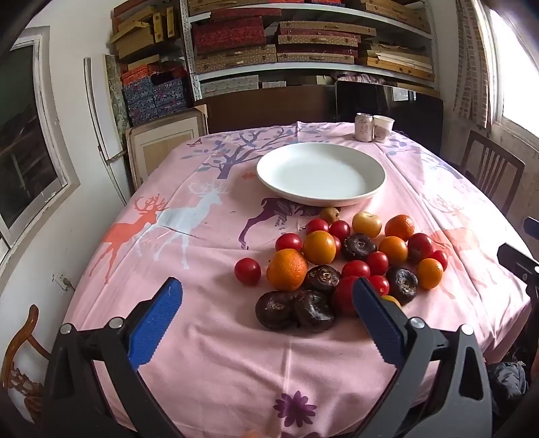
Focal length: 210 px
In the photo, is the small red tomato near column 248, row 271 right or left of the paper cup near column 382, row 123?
Left.
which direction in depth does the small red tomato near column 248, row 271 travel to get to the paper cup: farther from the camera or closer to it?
Farther.
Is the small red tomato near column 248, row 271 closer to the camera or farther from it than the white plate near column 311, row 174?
Closer.
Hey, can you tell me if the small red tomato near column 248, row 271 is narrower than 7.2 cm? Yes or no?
Yes.
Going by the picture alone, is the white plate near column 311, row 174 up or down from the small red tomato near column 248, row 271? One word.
Up.
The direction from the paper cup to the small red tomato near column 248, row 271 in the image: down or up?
Down.
